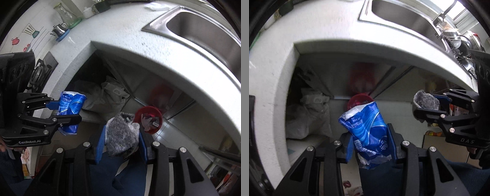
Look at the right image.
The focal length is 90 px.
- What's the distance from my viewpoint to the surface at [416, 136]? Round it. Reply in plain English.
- It's 103 centimetres away.
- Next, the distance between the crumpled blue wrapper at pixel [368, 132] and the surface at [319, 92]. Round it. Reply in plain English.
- ~63 centimetres
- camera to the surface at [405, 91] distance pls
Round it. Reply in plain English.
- Somewhere near 66 centimetres.
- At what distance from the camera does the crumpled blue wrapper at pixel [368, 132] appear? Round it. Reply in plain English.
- Maybe 9 centimetres.
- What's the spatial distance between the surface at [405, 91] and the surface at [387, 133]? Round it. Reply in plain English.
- I get 62 centimetres.
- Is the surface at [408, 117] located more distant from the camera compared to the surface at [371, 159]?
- yes
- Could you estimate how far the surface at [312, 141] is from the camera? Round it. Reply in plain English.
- Looks like 43 centimetres.
